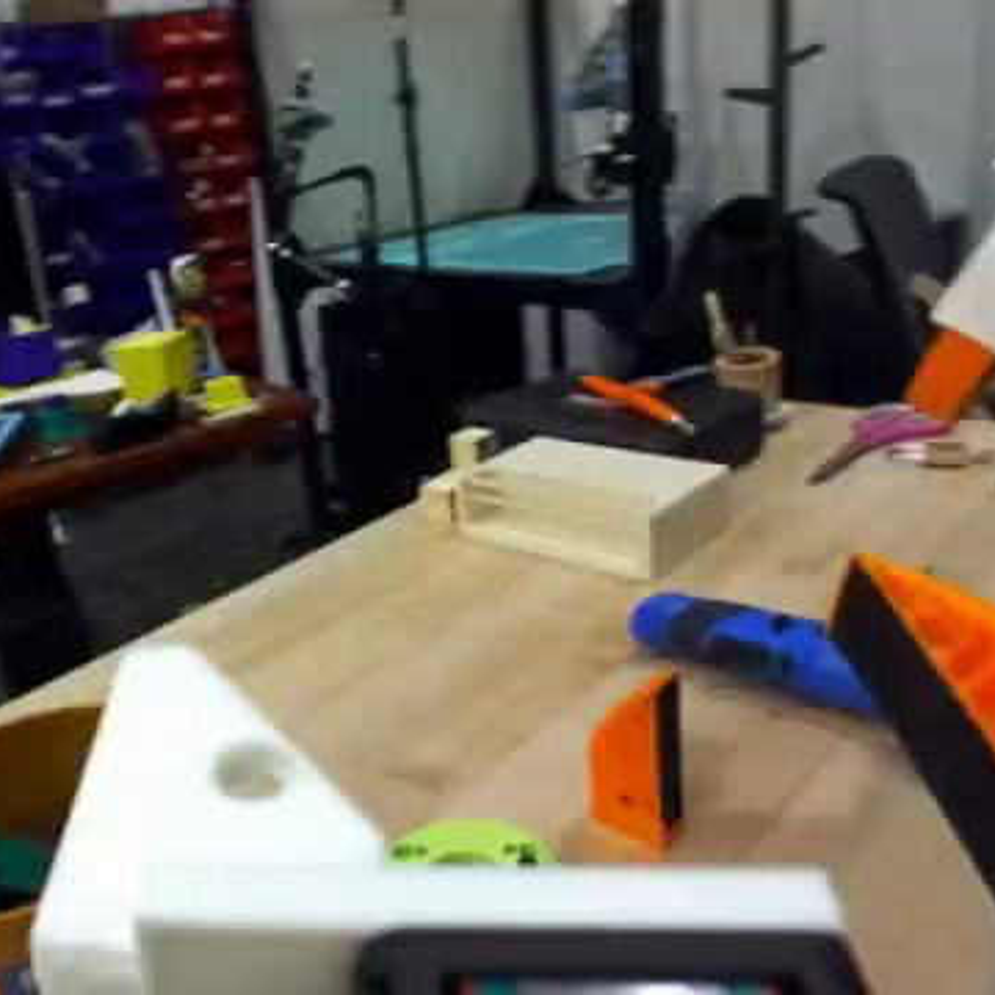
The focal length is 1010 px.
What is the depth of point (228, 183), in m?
3.839
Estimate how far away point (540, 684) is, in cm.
61.3
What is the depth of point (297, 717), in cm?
61.7
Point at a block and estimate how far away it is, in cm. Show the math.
Pixel: (639, 761)
Opposite edges: (587, 761), (681, 761)
Size in the image = 681 − 587 = 94 px
Actual size ≈ 4.3 cm
Distance from the camera = focal length × actual size / size in the image = 1010 × 4.3 / 94 = 46.2 cm
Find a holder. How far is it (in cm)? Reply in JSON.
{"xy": [26, 778], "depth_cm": 46.6}
